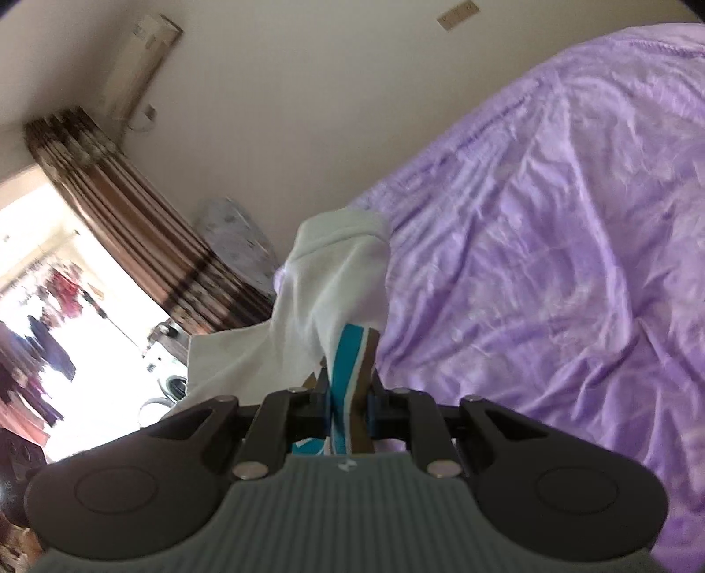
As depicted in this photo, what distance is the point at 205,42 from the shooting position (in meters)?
1.43

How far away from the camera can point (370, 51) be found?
1.40 metres

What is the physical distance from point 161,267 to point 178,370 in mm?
817

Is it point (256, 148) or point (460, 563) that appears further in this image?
point (256, 148)

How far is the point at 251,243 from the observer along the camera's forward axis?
2.04 m

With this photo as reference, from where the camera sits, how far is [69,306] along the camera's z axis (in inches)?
66.24

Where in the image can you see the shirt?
(335, 282)

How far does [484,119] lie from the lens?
818 millimetres

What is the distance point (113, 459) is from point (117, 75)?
2540mm

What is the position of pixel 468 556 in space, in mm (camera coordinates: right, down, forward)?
(17, 37, 34)

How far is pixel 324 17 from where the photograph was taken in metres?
1.32

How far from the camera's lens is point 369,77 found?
1490 millimetres

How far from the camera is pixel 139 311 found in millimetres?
2245

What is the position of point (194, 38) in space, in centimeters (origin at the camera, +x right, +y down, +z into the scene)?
(-95.3, -161.7, 141.3)

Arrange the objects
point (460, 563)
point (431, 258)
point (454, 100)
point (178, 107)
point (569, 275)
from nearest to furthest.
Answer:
1. point (460, 563)
2. point (569, 275)
3. point (431, 258)
4. point (454, 100)
5. point (178, 107)

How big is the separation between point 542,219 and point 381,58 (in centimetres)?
156.8

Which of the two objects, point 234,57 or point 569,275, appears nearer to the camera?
point 569,275

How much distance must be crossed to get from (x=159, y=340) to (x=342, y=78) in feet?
6.48
